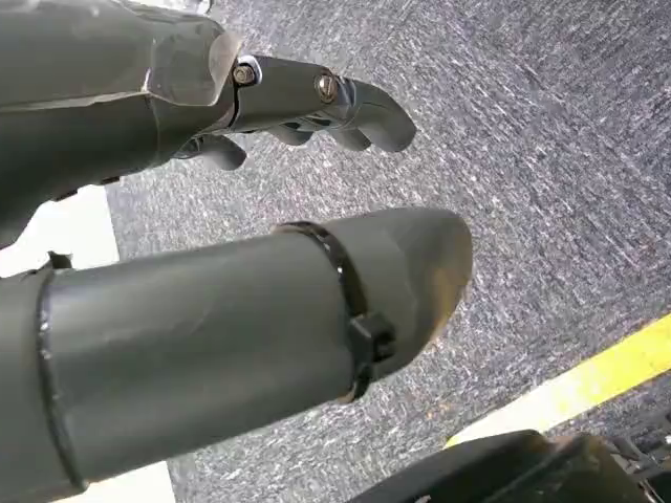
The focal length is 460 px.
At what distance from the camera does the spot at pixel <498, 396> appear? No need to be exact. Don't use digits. fifty-six centimetres
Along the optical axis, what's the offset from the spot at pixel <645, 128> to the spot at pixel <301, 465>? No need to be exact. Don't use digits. twenty-three centimetres
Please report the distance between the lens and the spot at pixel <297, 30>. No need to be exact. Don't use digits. eighty-seven centimetres
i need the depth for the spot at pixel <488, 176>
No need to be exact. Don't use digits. sixty centimetres
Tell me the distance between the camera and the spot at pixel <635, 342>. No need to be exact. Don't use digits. forty-nine centimetres
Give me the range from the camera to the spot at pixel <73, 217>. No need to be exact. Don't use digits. one hundred thirty centimetres
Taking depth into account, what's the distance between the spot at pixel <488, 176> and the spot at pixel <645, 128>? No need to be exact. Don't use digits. seventeen centimetres
